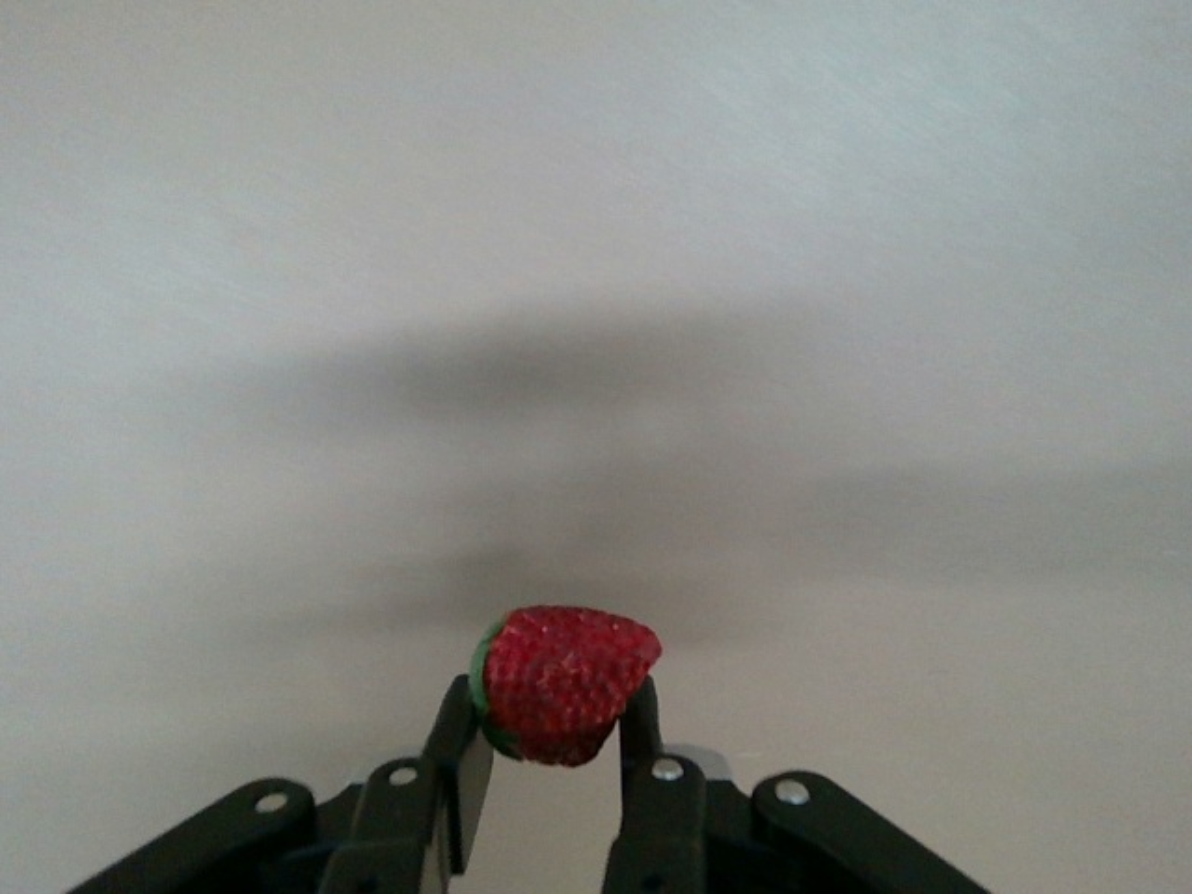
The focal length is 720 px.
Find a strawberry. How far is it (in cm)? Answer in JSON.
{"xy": [555, 669], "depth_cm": 14.2}
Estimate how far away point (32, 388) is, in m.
0.262
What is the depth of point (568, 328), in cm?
22.9
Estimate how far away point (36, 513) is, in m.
0.278
